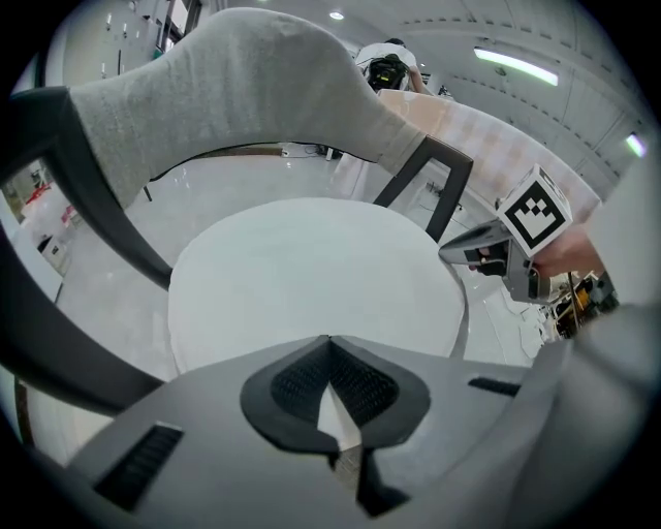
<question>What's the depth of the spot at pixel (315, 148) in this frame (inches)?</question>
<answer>Approximately 93.4 inches.</answer>
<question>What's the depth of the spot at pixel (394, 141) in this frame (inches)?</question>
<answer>Approximately 10.6 inches.</answer>
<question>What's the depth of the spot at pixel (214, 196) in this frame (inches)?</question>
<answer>Approximately 38.1 inches.</answer>
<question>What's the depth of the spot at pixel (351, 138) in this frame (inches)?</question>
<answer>Approximately 11.3 inches.</answer>
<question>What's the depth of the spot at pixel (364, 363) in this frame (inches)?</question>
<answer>Approximately 2.8 inches.</answer>
